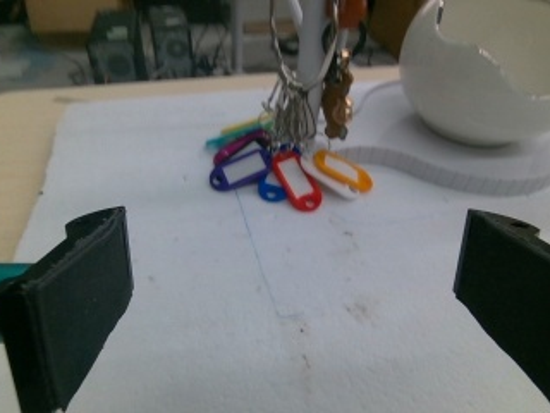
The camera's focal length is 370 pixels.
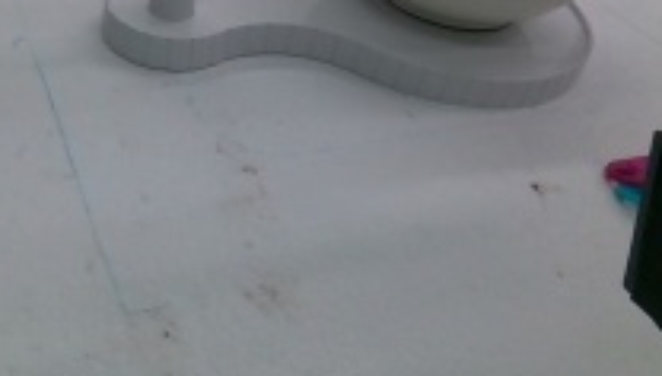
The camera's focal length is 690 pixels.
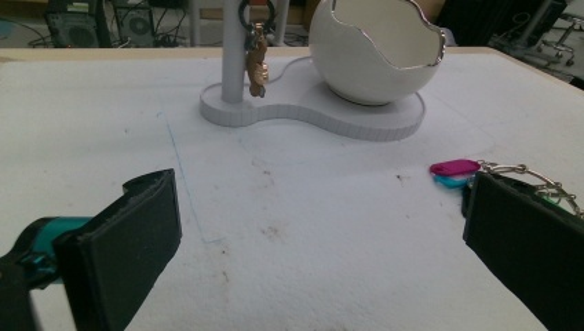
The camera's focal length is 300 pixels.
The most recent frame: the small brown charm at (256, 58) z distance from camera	0.249 meters
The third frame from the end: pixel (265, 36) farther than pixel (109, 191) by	2.143 meters
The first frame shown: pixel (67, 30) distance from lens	1.966 meters
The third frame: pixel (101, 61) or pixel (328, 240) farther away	pixel (101, 61)
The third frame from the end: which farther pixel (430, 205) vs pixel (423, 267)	pixel (430, 205)
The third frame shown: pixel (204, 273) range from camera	0.168 meters
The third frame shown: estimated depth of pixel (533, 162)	0.318 meters
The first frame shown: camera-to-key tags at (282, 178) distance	0.259 meters
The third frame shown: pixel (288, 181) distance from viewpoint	0.234 meters
